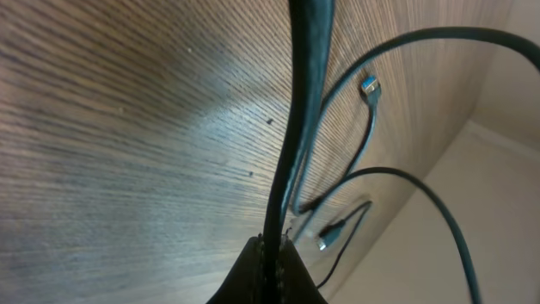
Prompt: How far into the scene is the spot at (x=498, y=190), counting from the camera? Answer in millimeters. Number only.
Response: 752

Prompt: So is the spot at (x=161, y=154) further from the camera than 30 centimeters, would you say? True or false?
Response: false

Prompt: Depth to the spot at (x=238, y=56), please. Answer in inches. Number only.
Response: 4.8

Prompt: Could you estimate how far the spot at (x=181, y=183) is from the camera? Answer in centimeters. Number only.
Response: 14.0

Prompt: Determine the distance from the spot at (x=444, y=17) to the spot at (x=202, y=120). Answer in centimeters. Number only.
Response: 26.1

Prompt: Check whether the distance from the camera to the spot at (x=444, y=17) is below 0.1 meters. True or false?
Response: false

